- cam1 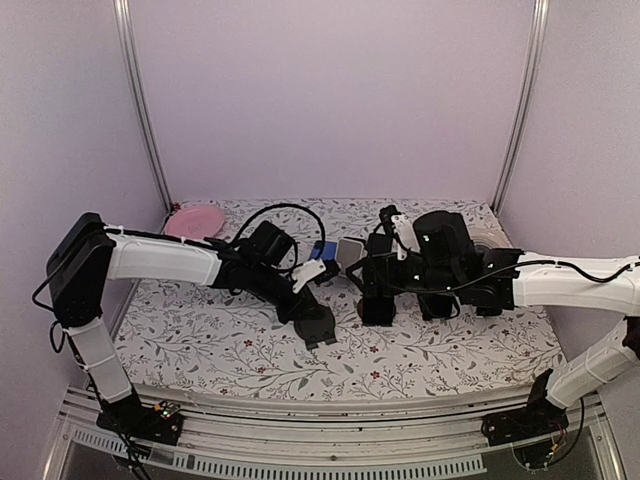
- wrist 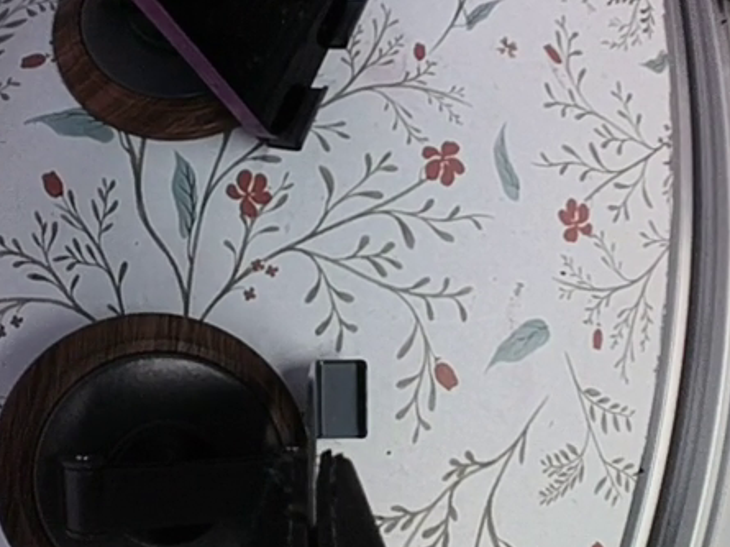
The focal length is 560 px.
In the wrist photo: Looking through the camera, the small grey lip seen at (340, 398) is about 15.8cm away.
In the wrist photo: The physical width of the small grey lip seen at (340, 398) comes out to 1.7cm.
